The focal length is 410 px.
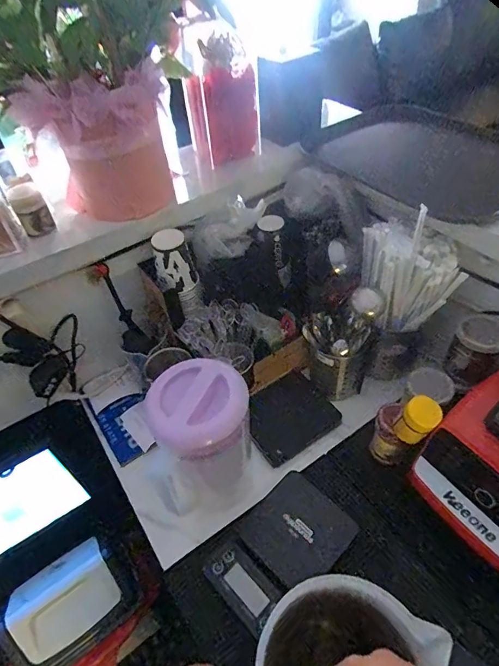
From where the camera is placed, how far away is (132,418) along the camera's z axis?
2.424ft

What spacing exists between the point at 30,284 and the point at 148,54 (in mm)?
379

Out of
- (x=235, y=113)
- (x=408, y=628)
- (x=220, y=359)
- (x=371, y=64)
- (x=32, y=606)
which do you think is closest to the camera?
(x=408, y=628)

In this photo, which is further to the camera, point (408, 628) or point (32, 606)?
point (32, 606)

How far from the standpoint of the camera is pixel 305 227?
2.484 feet

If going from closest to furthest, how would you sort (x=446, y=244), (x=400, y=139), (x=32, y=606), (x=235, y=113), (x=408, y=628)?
(x=408, y=628)
(x=446, y=244)
(x=235, y=113)
(x=400, y=139)
(x=32, y=606)

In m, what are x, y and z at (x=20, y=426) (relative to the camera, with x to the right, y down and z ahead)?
(-0.417, 0.170, 0.754)

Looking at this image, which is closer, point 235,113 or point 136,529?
point 235,113

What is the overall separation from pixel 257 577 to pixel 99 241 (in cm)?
53.3

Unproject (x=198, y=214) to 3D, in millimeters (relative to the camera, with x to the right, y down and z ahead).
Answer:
(-86, -200, 697)

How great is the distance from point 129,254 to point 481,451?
584 millimetres

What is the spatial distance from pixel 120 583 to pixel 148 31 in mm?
1075

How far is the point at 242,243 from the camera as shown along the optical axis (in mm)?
725

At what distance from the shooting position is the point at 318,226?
2.488ft

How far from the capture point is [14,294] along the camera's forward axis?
61.1 centimetres

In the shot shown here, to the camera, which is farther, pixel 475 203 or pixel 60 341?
pixel 475 203

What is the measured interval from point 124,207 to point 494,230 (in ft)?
1.897

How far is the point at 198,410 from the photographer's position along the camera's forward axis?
49.2cm

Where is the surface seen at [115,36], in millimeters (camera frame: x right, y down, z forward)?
(-180, -397, 554)

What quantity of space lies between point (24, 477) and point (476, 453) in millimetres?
770

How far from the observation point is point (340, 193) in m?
0.732

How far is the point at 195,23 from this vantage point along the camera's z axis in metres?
0.604

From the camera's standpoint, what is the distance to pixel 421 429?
54.3cm
